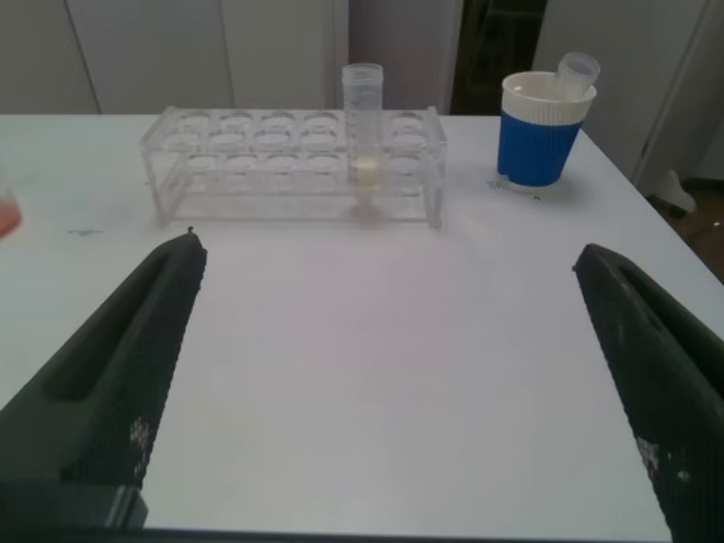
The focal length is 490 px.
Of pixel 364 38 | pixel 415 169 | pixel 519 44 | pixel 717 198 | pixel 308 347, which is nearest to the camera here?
pixel 308 347

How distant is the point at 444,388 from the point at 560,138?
0.258m

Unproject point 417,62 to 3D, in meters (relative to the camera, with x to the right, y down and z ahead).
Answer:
(0.134, -0.509, 1.200)

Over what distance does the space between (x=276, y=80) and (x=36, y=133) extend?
2.381ft

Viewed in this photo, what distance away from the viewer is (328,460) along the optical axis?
25.1 centimetres

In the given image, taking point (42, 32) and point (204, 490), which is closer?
point (204, 490)

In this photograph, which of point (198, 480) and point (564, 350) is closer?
point (198, 480)

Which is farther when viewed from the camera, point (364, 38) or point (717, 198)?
point (717, 198)

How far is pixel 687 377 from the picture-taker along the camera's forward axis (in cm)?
8.4

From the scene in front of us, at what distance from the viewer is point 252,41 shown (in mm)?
1191

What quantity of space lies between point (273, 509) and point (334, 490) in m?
0.030

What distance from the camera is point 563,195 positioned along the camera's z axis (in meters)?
0.457

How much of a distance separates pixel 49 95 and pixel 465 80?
6.917 ft

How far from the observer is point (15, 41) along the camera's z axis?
3.963 ft

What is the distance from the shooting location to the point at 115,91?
1.357 meters

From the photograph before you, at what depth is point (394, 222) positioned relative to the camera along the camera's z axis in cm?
41.9

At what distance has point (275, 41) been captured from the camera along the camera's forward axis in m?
1.131

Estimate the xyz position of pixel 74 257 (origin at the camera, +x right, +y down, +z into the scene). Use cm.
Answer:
(-22.6, -1.1, 37.8)

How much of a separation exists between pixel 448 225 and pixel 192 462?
0.889 feet

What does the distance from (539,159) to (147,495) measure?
392mm

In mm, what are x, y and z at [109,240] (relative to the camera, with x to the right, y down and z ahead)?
(-208, -25, 397)

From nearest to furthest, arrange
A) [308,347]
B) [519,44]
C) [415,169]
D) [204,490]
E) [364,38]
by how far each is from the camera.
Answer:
[204,490] < [308,347] < [415,169] < [364,38] < [519,44]

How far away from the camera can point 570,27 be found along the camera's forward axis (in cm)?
140.0
